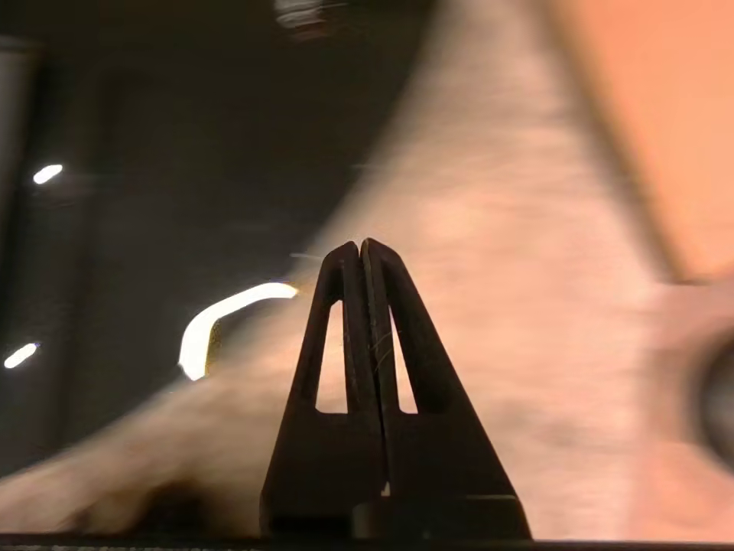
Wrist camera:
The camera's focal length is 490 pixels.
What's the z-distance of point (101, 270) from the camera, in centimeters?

29.3

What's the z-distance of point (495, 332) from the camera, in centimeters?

71.9

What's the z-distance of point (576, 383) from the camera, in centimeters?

72.1

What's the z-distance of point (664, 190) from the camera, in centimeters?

66.3

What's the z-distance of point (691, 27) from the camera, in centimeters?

66.5

